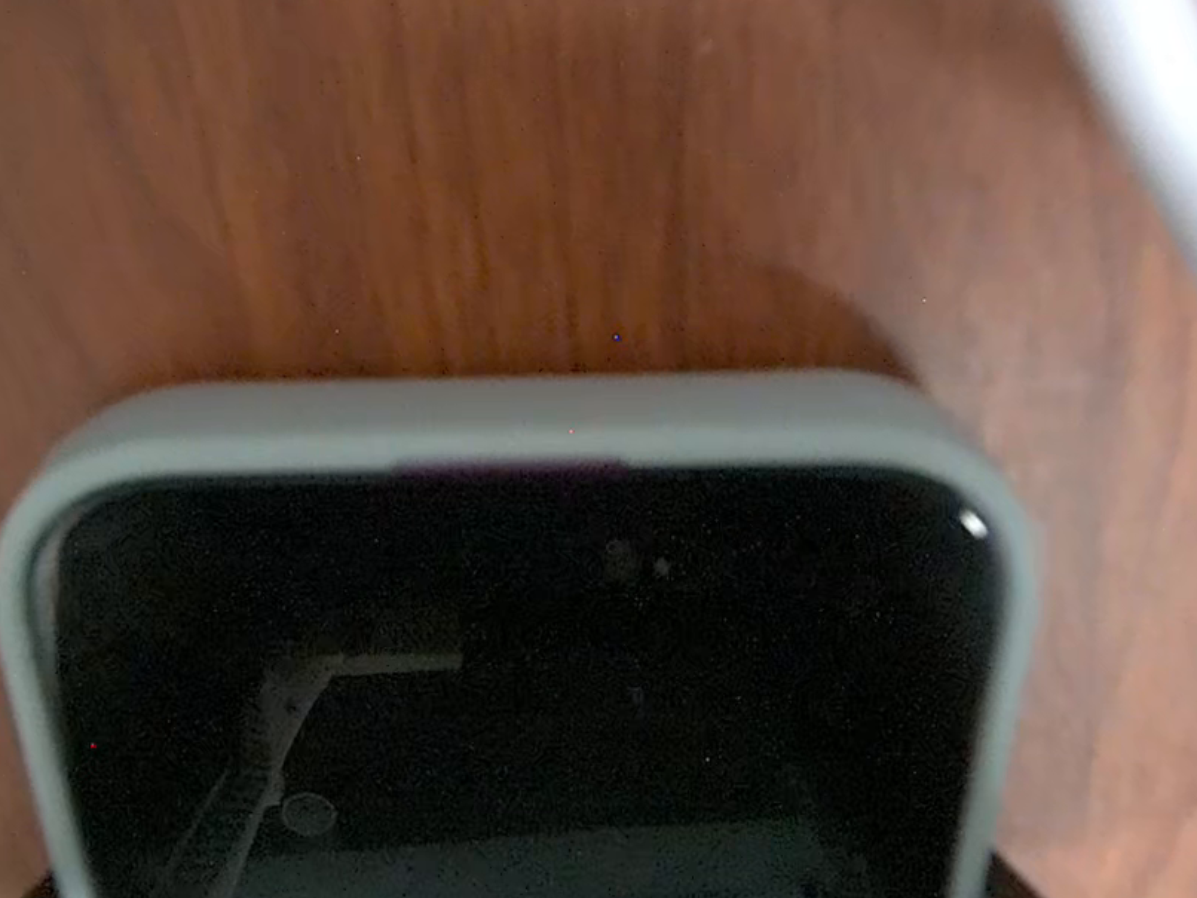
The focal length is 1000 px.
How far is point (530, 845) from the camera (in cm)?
8.1
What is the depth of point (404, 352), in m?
0.076
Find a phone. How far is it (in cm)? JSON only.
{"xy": [513, 690], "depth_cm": 7.5}
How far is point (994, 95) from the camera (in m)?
0.071
